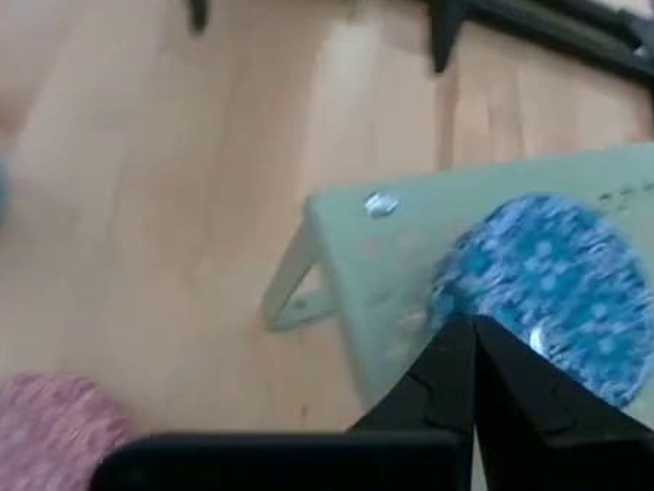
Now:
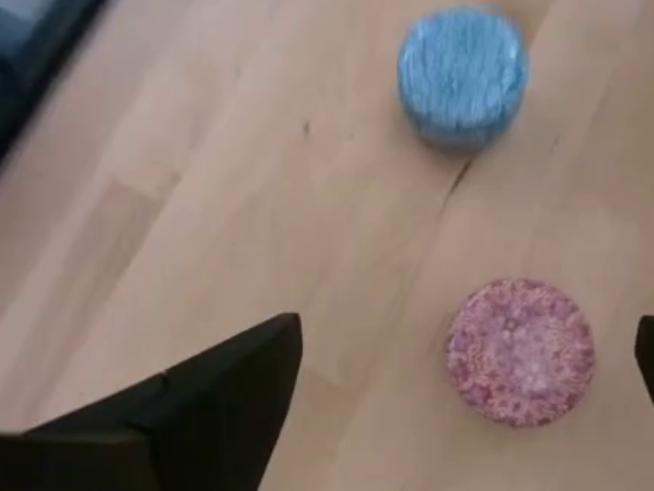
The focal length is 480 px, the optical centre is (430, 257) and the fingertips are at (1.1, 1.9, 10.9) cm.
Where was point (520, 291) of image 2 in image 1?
[10, 394]
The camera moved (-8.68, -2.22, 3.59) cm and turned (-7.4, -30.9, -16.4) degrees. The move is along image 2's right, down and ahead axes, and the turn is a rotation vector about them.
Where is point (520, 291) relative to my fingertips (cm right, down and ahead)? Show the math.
In image 1: (10, 394)
Lens distortion: small
Without the rotation = (10, 394) rotated by (7.4, 30.9, 16.4) degrees = (336, 243)
Shift in x = 336 - 520 = -184 px
Pixels from centre = 336 - 430 = -94 px
Depth = (focal length × move right - pixels from centre × move ahead) / shift = (480 × (-8.68) - (-94) × 3.59) / (-184) = (-4166.4 - (-337.46)) / (-184) = -3828.94 / (-184) = 20.8 cm
Right of the camera = (x - centre x) × depth / focal length = (520 - 430) × 20.8 / 480 = 3.9 cm
Down from the camera = (y - centre y) × depth / focal length = (291 - 257) × 20.8 / 480 = 1.5 cm
From the fingertips = (right, down, depth) - fingertips = (3.9, 1.5, 20.8) - (1.1, 1.9, 10.9) = (2.8, -0.4, 9.9) cm
Is that point where the fingertips would close? no
